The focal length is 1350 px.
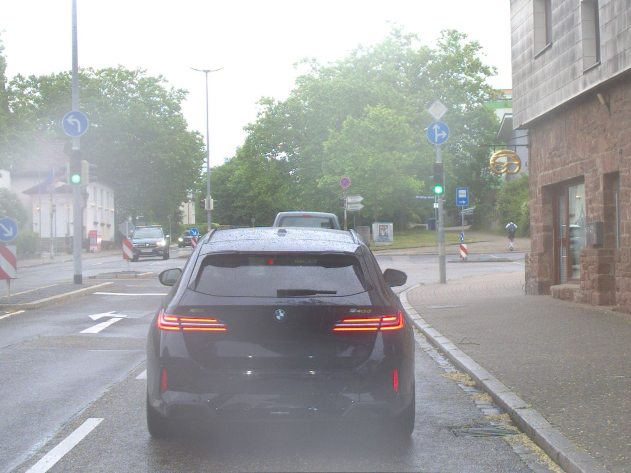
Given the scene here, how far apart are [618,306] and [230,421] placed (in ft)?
42.1

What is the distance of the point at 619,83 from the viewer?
1998cm

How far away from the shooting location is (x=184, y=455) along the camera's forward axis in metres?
8.61

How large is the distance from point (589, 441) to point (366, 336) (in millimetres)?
1749

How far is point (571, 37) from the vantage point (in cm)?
2240

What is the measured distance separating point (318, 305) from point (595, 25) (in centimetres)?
1335

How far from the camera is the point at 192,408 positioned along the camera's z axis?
8595 mm

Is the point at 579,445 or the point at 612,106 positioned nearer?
the point at 579,445

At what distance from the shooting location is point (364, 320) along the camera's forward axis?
28.6ft

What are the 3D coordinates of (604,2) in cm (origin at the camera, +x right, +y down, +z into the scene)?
(445, -358, 2076)

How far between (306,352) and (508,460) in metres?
1.49

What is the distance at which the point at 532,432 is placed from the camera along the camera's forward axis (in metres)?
9.99

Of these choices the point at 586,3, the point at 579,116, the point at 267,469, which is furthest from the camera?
the point at 579,116

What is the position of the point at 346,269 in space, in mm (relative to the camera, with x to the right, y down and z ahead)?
(200, 208, 8713)

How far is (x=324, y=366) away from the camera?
8.66 meters

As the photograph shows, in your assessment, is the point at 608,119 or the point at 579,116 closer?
the point at 608,119

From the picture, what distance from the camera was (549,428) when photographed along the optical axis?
31.7 feet

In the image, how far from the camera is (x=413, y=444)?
859 centimetres

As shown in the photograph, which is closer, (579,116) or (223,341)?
(223,341)

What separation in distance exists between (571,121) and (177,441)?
16.3m

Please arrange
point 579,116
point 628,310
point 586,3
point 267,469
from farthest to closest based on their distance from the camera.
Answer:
point 579,116 → point 586,3 → point 628,310 → point 267,469

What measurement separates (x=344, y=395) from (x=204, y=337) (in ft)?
3.20

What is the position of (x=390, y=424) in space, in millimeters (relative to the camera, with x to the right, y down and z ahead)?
(479, 1190, 8620)
